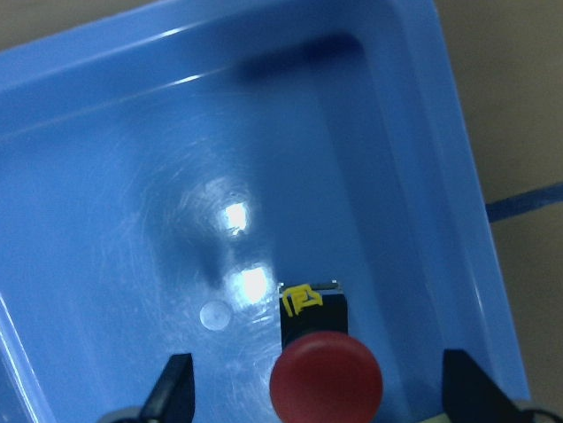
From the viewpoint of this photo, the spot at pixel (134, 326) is 20.7 centimetres away.
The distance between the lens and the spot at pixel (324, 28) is 18.8 centimetres.
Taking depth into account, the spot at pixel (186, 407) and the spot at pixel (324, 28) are 16.5 centimetres apart.
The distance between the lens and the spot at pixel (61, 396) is 21.1 centimetres.
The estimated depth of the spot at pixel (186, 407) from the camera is 13.4 centimetres.
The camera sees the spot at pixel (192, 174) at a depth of 19.9 centimetres.
